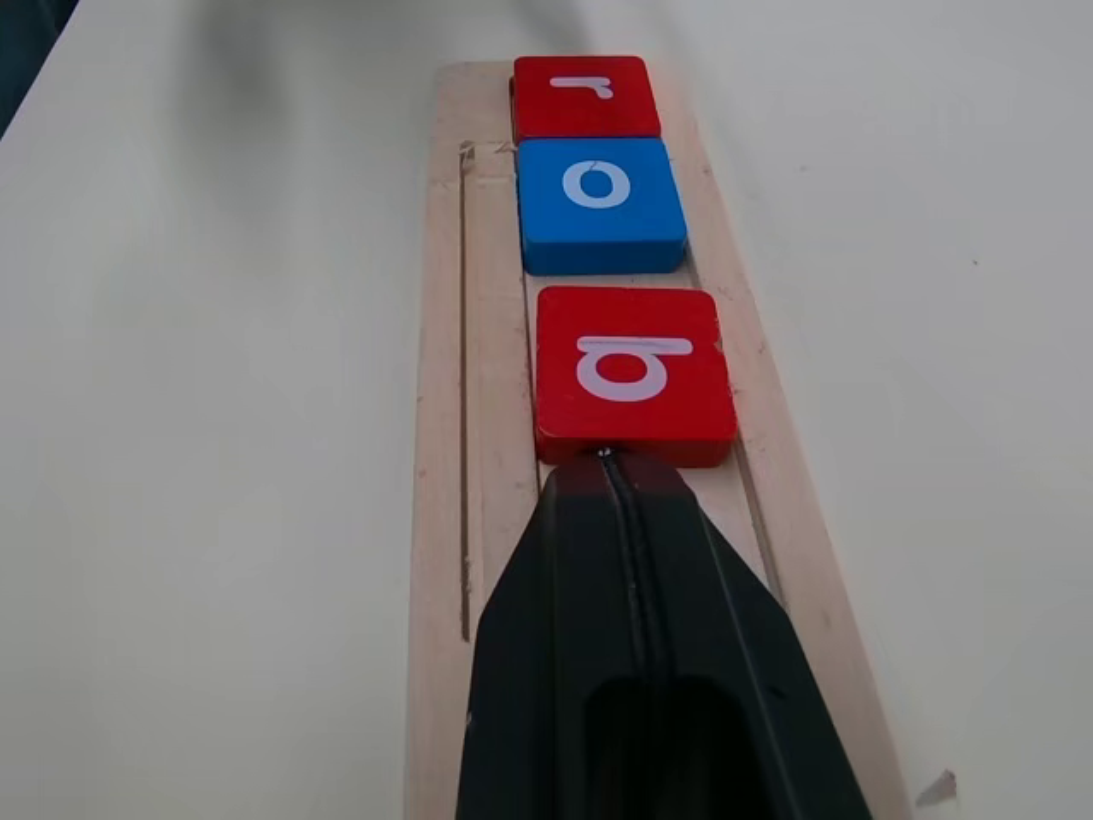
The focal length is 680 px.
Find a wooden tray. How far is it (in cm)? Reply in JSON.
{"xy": [480, 477], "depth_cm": 10.7}
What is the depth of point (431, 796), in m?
0.084
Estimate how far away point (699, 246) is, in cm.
13.6
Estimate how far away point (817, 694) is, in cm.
6.1
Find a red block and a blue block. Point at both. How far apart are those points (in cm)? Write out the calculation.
Red block: pixel (632, 374), depth ~ 11.2 cm
Blue block: pixel (602, 212), depth ~ 13.3 cm
Offset in the image plane ~ 3.3 cm
Depth offset = 13.3 - 11.2 = 2.1 cm
Total distance = sqrt(offset in the image plane**2 + depth offset**2) = sqrt(3.3**2 + 2.1**2) = 3.9 cm
